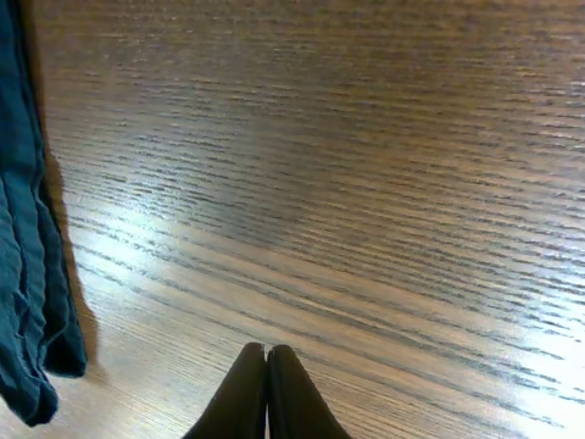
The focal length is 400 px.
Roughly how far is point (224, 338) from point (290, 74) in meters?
0.095

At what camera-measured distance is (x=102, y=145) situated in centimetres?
12.8

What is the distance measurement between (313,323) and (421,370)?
3.3 cm

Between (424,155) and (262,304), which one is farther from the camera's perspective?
(262,304)

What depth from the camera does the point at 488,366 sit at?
107mm

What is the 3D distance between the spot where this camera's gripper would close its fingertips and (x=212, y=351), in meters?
0.062

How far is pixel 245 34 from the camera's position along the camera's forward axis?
0.312ft

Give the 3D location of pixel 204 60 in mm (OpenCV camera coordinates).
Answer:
(-23, -42, 102)

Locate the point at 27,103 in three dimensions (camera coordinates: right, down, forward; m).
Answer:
(-0.093, -0.041, 0.131)

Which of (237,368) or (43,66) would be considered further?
(43,66)

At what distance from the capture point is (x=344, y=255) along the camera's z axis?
0.110 metres

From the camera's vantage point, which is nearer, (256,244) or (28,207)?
(256,244)

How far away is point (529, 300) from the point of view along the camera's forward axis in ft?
0.313

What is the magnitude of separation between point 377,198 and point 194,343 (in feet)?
0.312

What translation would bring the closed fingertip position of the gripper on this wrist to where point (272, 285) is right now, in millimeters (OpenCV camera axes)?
(0, -14, 30)

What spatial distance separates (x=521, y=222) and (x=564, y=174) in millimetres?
13

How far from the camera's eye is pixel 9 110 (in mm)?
136

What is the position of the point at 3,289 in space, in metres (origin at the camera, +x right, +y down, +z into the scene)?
(-0.147, 0.036, 0.190)

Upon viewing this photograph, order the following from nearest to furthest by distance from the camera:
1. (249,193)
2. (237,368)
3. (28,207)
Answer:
(237,368) < (249,193) < (28,207)

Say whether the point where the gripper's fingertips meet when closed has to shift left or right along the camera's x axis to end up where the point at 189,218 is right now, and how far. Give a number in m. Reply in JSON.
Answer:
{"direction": "left", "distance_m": 0.027}

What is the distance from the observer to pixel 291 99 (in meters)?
0.097

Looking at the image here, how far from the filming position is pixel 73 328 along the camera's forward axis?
18.2 cm

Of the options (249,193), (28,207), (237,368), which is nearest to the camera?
(237,368)

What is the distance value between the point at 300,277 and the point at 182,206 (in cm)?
4.4

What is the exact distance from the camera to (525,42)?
0.076 metres

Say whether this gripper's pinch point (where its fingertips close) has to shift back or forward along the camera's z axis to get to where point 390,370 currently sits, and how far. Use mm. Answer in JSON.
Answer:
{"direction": "forward", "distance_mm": 25}
